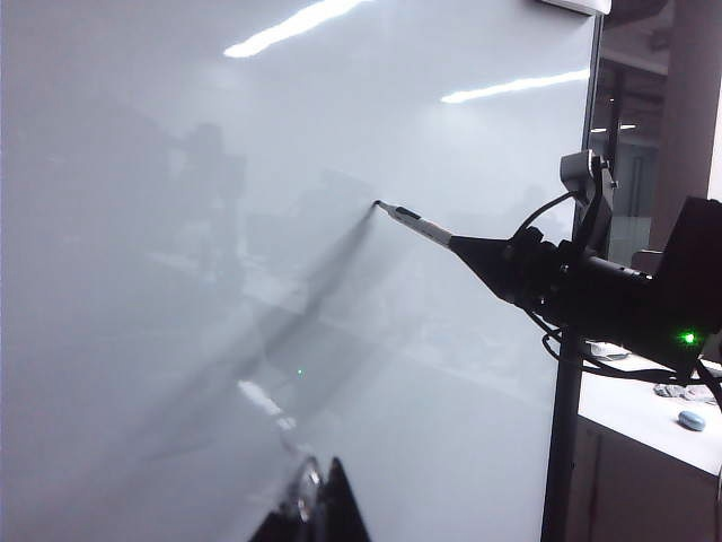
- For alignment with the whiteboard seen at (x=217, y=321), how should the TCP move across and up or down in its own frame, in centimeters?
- Left 12.5 centimeters, down 17.0 centimeters
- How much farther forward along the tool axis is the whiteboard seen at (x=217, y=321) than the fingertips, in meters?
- 0.298 meters
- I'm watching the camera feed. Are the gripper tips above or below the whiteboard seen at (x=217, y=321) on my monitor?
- Below
